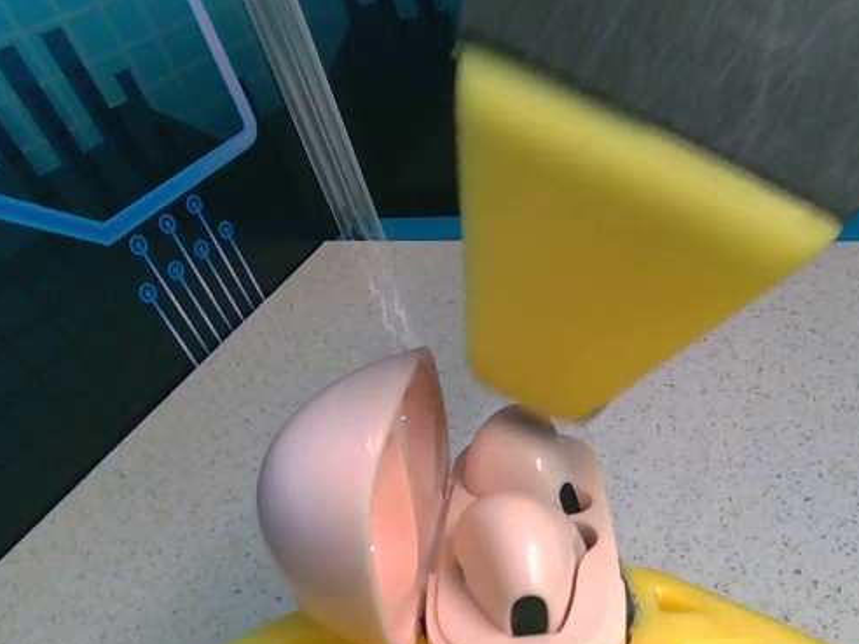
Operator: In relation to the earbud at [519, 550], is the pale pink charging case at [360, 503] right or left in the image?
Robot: left
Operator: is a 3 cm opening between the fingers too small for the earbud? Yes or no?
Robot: no
